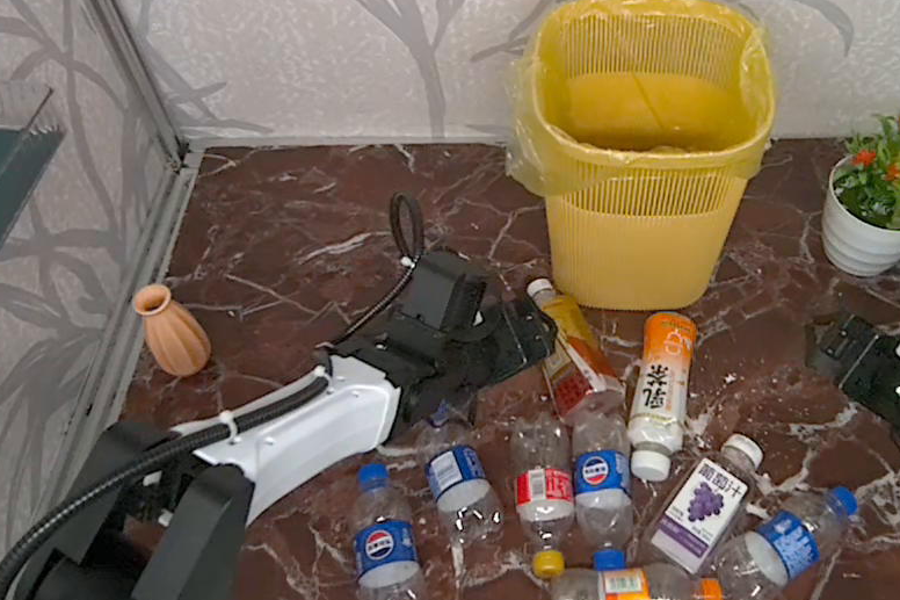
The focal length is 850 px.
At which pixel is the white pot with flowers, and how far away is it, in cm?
(880, 204), 105.5 cm
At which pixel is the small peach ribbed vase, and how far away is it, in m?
(175, 339), 0.937 m
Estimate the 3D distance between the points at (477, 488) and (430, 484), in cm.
4.8
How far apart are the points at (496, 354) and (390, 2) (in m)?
0.51
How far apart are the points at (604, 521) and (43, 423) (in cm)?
64.6
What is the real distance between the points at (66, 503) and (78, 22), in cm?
79.3
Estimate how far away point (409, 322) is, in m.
0.71
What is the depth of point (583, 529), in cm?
85.1
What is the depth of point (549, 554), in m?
0.83
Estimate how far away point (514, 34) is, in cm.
111.8
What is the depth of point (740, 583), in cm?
82.4
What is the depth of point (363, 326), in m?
0.72
